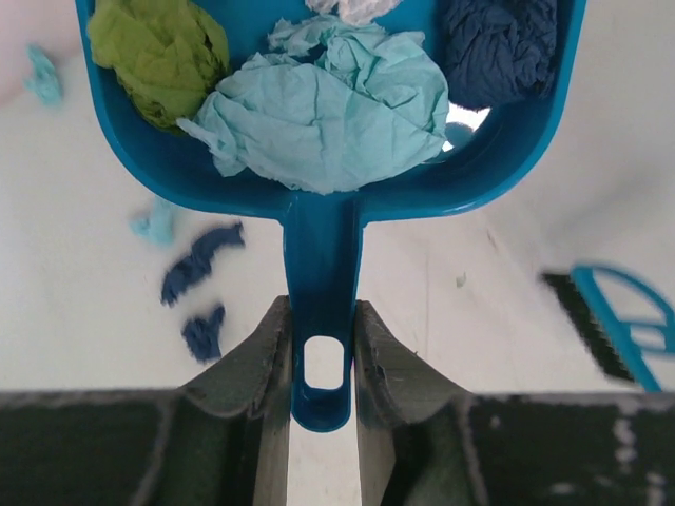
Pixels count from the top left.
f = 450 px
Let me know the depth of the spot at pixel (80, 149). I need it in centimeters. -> about 49.5 centimeters
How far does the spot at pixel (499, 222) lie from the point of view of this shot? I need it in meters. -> about 0.411 meters
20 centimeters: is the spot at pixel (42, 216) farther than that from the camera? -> yes
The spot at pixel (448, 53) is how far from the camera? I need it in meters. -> about 0.120 meters
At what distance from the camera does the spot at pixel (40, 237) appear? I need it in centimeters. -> about 48.4 centimeters
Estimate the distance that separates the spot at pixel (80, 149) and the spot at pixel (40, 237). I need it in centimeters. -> about 10.6 centimeters
